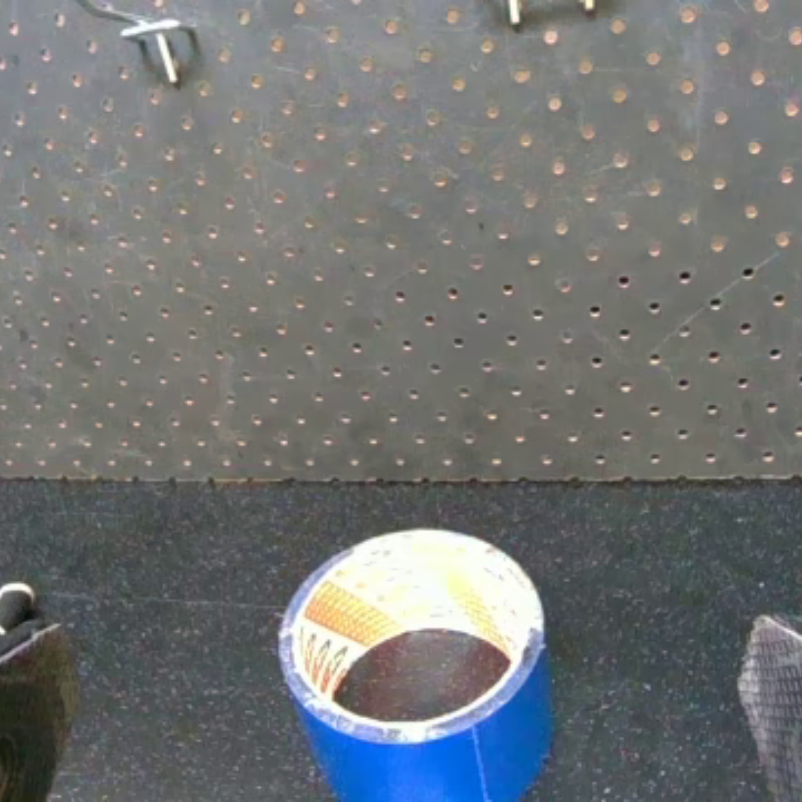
> Looking down the gripper's axis, how far ahead of the tips is the pegboard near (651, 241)? Report lengths in millimetres.
236 millimeters
> For the pegboard, what's the left/right correction for the gripper? Report lengths in millimetres.
right: 99 millimeters
> how far from the tape roll are the gripper tips right now
Report lengths in millimetres.
204 millimeters
